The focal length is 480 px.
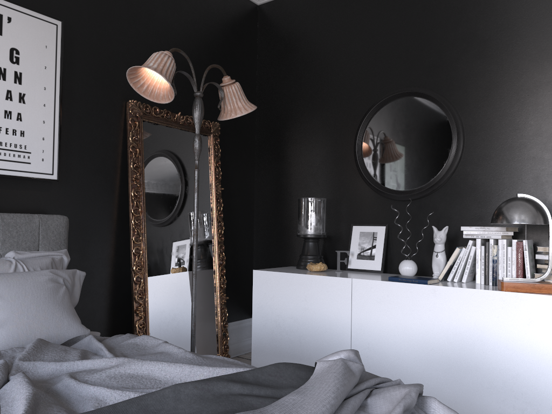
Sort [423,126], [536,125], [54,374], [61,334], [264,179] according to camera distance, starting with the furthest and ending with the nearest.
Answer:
[264,179], [423,126], [536,125], [61,334], [54,374]

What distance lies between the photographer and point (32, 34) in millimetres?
3011

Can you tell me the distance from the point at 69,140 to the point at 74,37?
72 cm

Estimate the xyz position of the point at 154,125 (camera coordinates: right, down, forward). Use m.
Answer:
(-0.97, -0.72, 3.80)

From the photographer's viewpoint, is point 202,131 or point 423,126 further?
point 202,131

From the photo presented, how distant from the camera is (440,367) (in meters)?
3.06

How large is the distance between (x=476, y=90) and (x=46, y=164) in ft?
10.2

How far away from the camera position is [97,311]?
3437 millimetres

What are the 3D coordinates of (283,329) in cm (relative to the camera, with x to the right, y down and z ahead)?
(6, 90, 380)

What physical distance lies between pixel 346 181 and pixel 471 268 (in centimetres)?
136

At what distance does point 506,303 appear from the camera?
284 cm

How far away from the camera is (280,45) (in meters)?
4.73

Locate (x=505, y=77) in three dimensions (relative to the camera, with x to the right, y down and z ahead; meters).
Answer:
(1.68, -1.01, 3.49)

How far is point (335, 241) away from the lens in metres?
4.30

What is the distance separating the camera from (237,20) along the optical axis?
4.66 metres

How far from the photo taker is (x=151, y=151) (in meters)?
3.75

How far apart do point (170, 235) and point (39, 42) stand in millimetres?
1632

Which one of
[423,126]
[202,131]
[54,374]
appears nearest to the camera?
[54,374]

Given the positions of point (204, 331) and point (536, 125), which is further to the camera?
point (204, 331)

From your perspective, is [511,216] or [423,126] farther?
[423,126]

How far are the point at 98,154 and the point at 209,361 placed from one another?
206 centimetres

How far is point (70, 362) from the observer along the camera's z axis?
5.86ft

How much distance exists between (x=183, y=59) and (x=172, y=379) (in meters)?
3.08
